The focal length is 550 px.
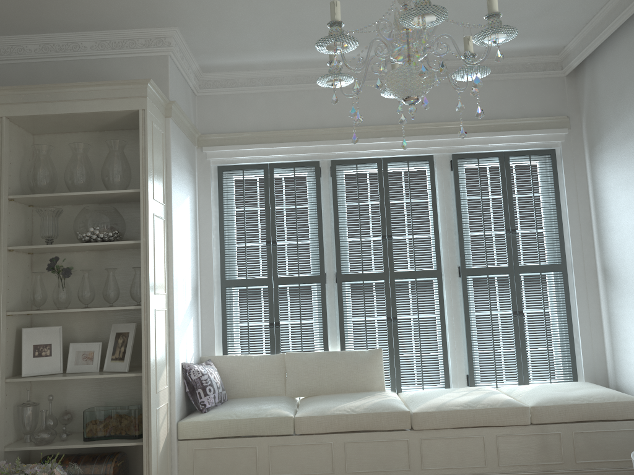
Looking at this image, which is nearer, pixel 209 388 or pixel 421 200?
pixel 209 388

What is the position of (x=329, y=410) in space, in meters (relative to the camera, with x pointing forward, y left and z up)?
(3.72, -0.09, -1.17)

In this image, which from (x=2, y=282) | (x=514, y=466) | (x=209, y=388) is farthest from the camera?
(x=209, y=388)

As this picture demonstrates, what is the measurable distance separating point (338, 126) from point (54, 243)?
240 cm

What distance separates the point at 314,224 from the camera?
4.63m

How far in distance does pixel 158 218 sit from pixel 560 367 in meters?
3.30

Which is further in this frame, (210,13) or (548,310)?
(548,310)

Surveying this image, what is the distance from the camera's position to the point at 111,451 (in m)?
3.62

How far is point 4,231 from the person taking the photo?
342cm

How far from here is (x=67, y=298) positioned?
357 centimetres

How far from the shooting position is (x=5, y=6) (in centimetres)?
352

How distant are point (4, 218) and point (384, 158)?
2.84 metres

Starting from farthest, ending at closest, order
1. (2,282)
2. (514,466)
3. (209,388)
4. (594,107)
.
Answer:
(594,107) > (209,388) > (514,466) > (2,282)

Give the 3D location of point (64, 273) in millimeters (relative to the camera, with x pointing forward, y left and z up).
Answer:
(3539, 1626, -229)

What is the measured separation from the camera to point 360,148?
4641mm

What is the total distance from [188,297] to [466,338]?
2227mm

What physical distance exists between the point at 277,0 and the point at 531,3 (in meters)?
1.75

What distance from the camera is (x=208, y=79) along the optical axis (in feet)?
15.4

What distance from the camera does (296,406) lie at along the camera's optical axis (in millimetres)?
4088

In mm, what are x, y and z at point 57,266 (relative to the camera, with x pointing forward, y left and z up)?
(3569, 1684, -187)

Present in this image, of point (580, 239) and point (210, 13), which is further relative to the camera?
point (580, 239)

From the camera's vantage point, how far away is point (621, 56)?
3.96 meters

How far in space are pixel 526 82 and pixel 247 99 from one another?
2.39 metres
